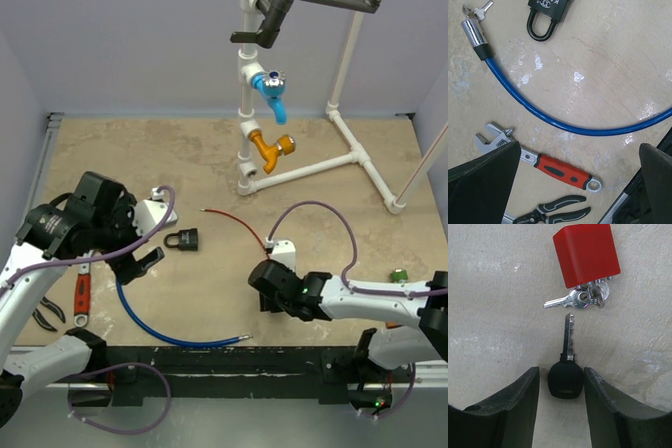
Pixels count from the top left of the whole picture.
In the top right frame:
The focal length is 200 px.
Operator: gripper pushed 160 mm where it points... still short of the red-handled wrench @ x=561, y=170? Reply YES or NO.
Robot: NO
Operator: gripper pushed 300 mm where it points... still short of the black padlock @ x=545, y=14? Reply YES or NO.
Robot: NO
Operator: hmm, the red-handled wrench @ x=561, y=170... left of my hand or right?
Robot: left
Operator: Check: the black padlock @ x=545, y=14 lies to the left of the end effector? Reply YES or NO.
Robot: YES
